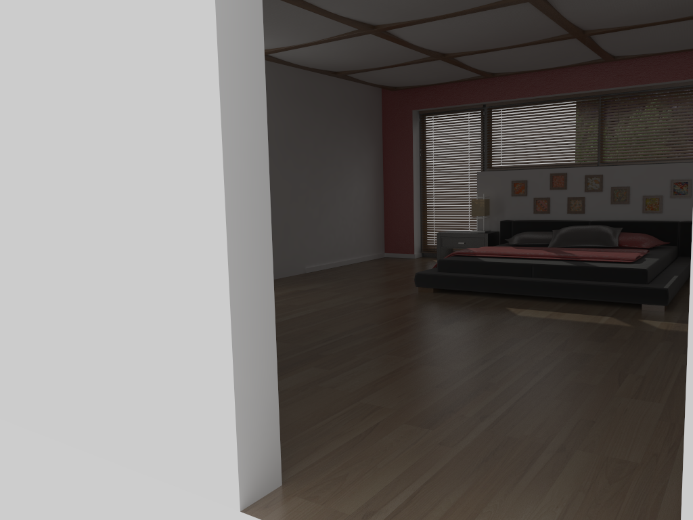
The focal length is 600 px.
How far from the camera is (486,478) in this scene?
205cm

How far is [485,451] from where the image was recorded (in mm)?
2256

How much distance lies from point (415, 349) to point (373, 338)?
38 cm

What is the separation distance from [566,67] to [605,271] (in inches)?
124

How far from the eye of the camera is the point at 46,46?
220 centimetres

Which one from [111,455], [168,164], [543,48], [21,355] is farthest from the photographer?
[543,48]

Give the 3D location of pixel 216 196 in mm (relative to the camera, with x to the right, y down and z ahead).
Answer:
(-388, -188, 1788)

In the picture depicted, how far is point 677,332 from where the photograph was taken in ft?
13.0

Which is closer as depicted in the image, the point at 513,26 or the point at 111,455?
the point at 111,455

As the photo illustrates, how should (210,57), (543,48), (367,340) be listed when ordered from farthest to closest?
(543,48), (367,340), (210,57)

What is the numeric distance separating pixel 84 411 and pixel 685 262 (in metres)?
5.82

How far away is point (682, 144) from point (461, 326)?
4317mm

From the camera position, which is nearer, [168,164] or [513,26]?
[168,164]

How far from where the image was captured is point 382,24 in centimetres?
508

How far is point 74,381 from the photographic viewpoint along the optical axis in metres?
2.34

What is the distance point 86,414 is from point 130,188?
933 mm

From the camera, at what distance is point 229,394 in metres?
1.85

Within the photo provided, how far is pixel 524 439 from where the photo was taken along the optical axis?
236cm

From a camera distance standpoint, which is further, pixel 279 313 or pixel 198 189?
pixel 279 313

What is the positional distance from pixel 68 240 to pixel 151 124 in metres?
0.66

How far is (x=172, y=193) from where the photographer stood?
74.7 inches

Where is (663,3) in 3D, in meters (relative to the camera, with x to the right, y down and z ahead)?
(2.37, -1.92, 4.49)

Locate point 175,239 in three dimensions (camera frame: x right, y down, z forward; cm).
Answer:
(-54, -7, 191)
